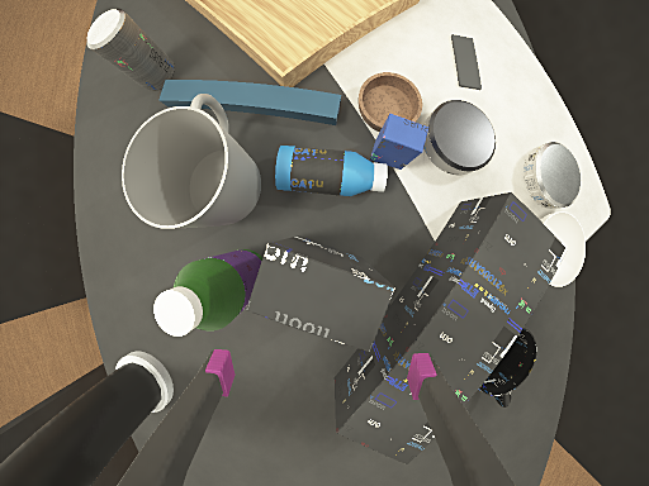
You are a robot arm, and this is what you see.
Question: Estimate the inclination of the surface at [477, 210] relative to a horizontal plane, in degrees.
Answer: 90 degrees

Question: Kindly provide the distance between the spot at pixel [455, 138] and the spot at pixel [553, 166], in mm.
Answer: 142 mm

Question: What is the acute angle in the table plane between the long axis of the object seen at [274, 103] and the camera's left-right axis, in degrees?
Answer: 11 degrees

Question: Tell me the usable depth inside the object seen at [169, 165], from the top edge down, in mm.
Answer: 126 mm

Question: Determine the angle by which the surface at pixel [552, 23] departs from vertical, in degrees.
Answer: 0 degrees

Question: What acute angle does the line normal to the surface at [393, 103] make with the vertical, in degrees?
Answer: 0 degrees

